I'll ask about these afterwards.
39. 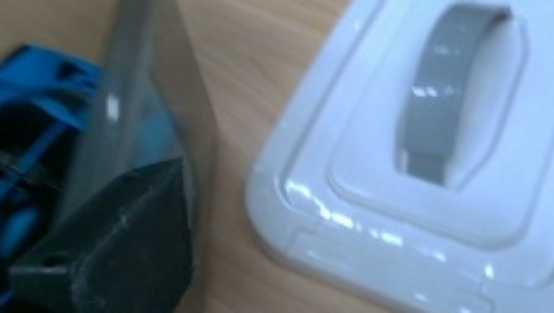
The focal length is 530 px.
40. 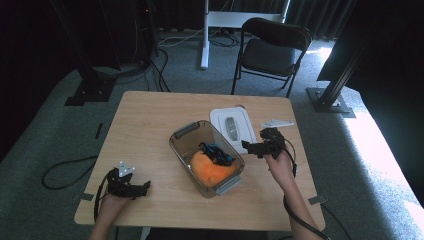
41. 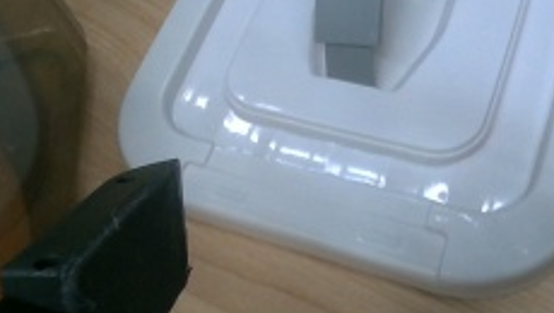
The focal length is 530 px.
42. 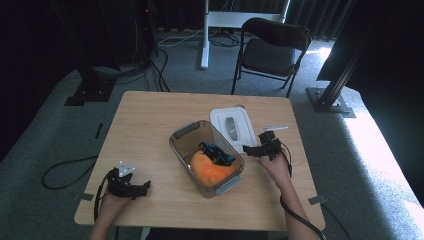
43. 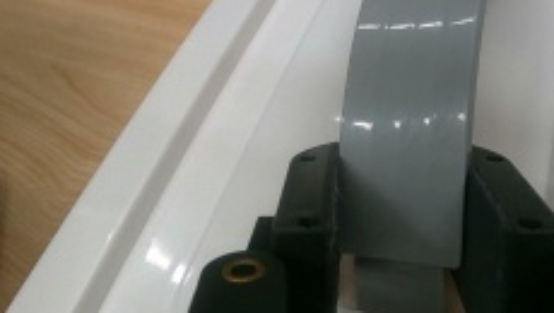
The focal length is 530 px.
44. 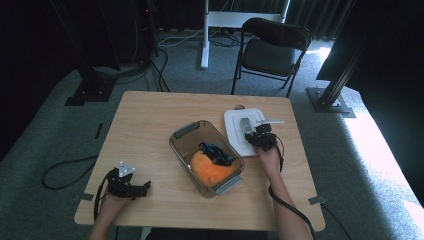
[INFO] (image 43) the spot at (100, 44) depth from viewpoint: 24 cm
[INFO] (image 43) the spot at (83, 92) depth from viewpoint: 23 cm
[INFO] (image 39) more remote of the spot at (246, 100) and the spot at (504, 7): The spot at (246, 100)
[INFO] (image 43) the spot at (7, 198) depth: 21 cm
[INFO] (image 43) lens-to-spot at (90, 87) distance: 23 cm
